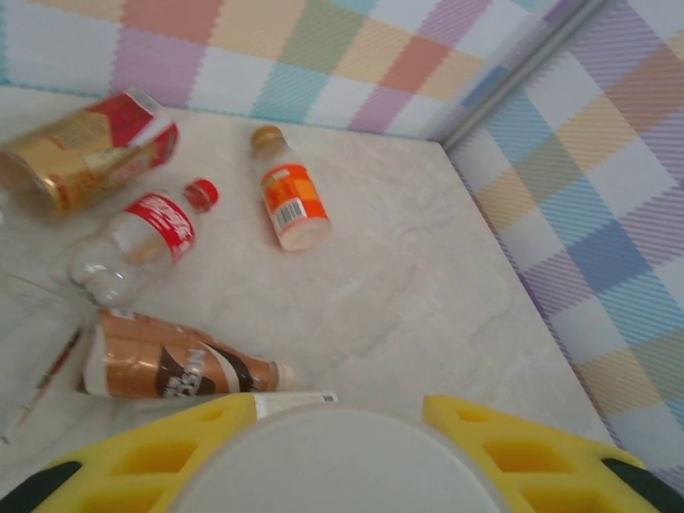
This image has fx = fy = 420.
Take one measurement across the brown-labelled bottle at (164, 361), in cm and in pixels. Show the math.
True span ≈ 16.0 cm
Edges: (89, 351), (293, 379)
Span in pixels = √((293 - 89)² + (379 - 351)²) = 206 px
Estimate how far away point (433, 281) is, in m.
0.583
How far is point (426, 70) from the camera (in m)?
0.634
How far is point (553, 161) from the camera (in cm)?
69.9
